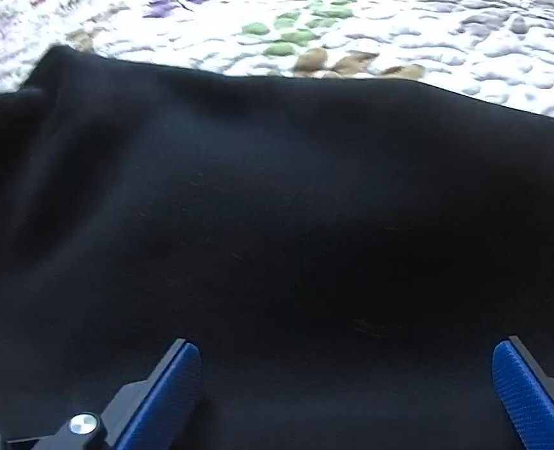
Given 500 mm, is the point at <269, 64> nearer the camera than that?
yep

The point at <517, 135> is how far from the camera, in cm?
That's 13.2 cm.

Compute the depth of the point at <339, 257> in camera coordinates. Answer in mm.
Its depth is about 130 mm.

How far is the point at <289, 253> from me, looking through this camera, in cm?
Depth: 13.3 cm.

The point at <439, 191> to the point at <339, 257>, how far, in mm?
My estimate is 44 mm.

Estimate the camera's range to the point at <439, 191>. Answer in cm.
Approximately 13.1 cm.

